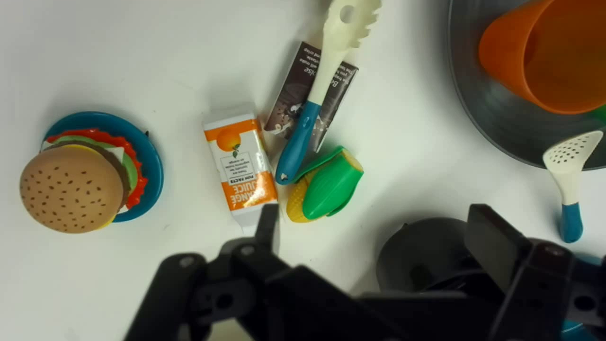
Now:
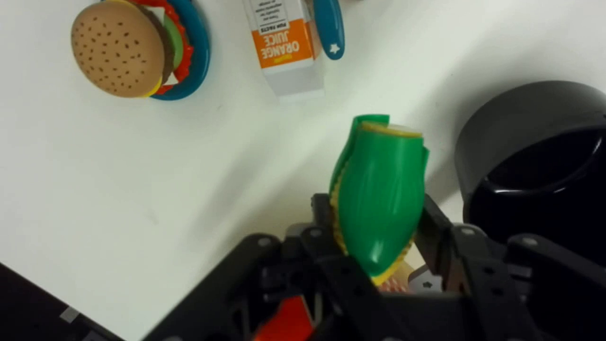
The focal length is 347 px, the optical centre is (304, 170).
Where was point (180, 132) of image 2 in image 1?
[119, 250]
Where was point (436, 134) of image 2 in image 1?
[360, 249]
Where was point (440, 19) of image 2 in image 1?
[364, 166]
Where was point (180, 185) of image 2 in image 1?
[110, 301]
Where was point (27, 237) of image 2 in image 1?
out of view
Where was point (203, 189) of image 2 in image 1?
[137, 303]
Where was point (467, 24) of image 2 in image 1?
[384, 171]
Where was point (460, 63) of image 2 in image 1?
[379, 198]
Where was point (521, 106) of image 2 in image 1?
[427, 242]
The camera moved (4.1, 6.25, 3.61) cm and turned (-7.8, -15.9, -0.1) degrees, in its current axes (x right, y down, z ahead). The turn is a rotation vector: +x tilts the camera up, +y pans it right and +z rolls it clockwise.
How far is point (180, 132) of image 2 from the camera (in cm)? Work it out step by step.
Match in image 1: (119, 250)
Lens distortion: small
With the camera's turn undone = (119, 250) rotated by (7.8, 15.9, 0.1) degrees = (232, 196)
Disparity in y = 196 - 132 = 64 px
Pixels from centre = 196 - 170 = 26 px
Depth = (focal length × move down - pixels from centre × move ahead) / disparity = (347 × 6.25 - 26 × 3.61) / 64 = (2168.75 - 93.86) / 64 = 2074.89 / 64 = 32.4 cm
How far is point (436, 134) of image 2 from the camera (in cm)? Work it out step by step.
Match in image 1: (360, 249)
Lens distortion: small
With the camera's turn undone = (360, 249) rotated by (7.8, 15.9, 0.1) degrees = (464, 205)
Disparity in y = 205 - 134 = 71 px
Pixels from centre = 205 - 170 = 35 px
Depth = (focal length × move down - pixels from centre × move ahead) / disparity = (347 × 6.25 - 35 × 3.61) / 71 = (2168.75 - 126.35) / 71 = 2042.4 / 71 = 28.8 cm
